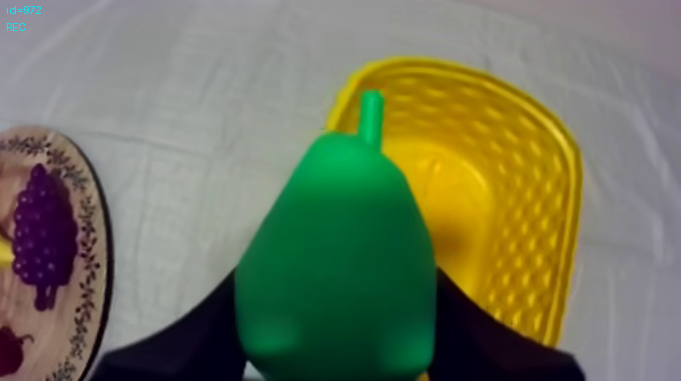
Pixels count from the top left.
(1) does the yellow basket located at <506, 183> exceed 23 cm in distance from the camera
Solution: yes
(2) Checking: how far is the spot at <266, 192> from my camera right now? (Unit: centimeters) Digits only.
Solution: 32.6
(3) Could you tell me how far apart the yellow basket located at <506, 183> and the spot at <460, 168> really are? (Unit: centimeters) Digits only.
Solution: 4.4
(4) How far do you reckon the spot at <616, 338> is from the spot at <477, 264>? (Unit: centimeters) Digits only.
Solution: 17.3
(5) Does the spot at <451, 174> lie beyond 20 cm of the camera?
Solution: yes
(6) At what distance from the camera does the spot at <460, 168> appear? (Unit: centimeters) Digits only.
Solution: 34.0
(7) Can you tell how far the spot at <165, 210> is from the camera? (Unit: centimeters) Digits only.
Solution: 31.5
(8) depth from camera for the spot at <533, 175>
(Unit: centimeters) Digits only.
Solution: 28.8
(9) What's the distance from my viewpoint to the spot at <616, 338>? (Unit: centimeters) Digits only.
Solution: 30.1
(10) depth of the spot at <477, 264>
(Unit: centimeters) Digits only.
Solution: 31.8
